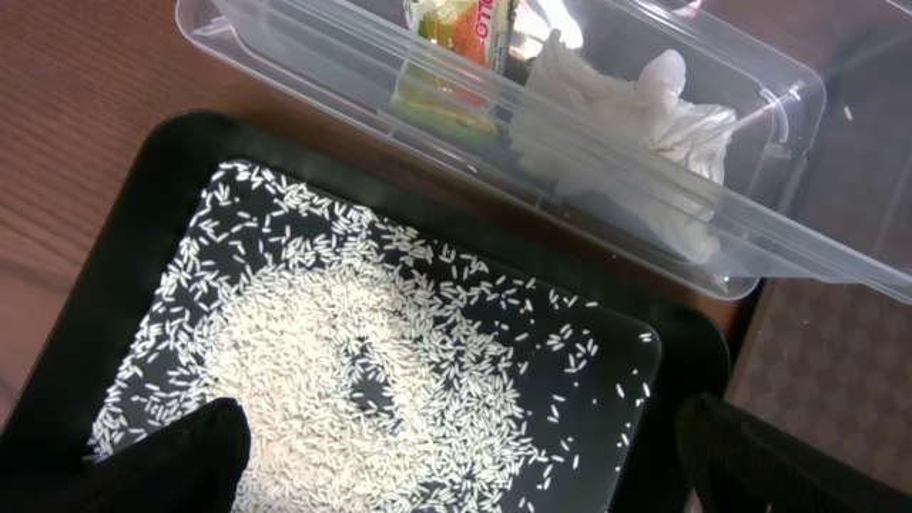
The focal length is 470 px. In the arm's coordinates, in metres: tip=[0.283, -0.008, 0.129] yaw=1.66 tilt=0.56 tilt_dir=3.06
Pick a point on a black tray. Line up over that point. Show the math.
Black tray: pixel (201, 140)
Where the gripper would land: (426, 351)
Gap right in the image ≈ -0.106 m
Gap up in the image ≈ 0.097 m
Image right, in the arm's axes = (cos(yaw), sin(yaw)) = (cos(1.66), sin(1.66)) = (-0.089, 0.996)
Image up, in the arm's axes = (-sin(yaw), cos(yaw)) = (-0.996, -0.089)
Move = gap right × image right + gap up × image up = -0.106 × (-0.089, 0.996) + 0.097 × (-0.996, -0.089) = (-0.087, -0.114) m
Target = tip + move = (0.283, -0.008) + (-0.087, -0.114) = (0.196, -0.122) m
Length of the move = √((-0.087)² + (-0.114)²) = 0.143 m
Already lined up (within 0.02 m)? 0.143 ≥ 0.02, so no
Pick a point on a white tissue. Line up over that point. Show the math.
White tissue: pixel (676, 127)
Where the gripper would land: (426, 351)
Gap right in the image ≈ 0.113 m
Gap up in the image ≈ 0.107 m
Image right, in the arm's axes = (cos(yaw), sin(yaw)) = (cos(1.66), sin(1.66)) = (-0.089, 0.996)
Image up, in the arm's axes = (-sin(yaw), cos(yaw)) = (-0.996, -0.089)
Move = gap right × image right + gap up × image up = 0.113 × (-0.089, 0.996) + 0.107 × (-0.996, -0.089) = (-0.117, 0.103) m
Target = tip + move = (0.283, -0.008) + (-0.117, 0.103) = (0.166, 0.095) m
Length of the move = √((-0.117)² + 0.103²) = 0.156 m
Already lined up (within 0.02 m)? 0.156 ≥ 0.02, so no
